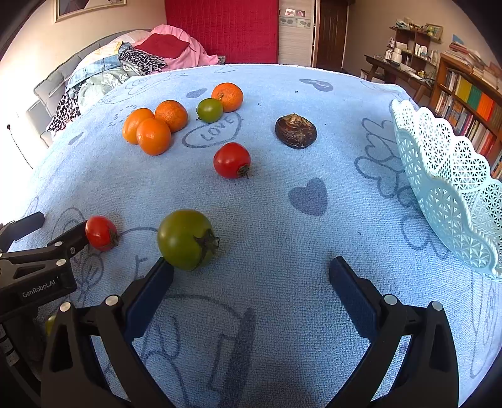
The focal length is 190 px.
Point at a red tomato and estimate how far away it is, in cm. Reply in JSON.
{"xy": [100, 233], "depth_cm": 10.5}
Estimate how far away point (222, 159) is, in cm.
14.1
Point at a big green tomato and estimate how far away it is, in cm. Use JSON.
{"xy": [187, 239], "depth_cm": 9.3}
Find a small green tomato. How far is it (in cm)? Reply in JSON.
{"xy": [210, 110], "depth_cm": 19.1}
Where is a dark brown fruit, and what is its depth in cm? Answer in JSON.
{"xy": [295, 131], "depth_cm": 16.2}
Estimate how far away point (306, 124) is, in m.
0.165
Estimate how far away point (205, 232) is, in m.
0.098
